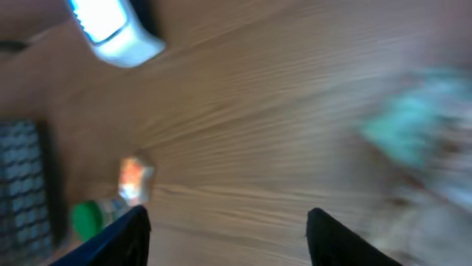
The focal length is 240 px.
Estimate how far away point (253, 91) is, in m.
0.311
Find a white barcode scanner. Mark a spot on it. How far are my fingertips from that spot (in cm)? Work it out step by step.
Where the fingertips would meet: pixel (233, 220), depth: about 9.5 cm
White barcode scanner: pixel (115, 21), depth: about 33.8 cm
Ahead = object depth - fingertip depth = 33.8 - 9.5 = 24.3 cm
Right of the fingertips: about -16.9 cm
Down from the fingertips: about -19.2 cm
Straight-line distance = sqrt(ahead^2 + right^2 + down^2) = sqrt(24.3^2 + (-16.9)^2 + (-19.2)^2) = 35.3 cm
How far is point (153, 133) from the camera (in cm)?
41.7
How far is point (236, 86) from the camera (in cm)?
32.3
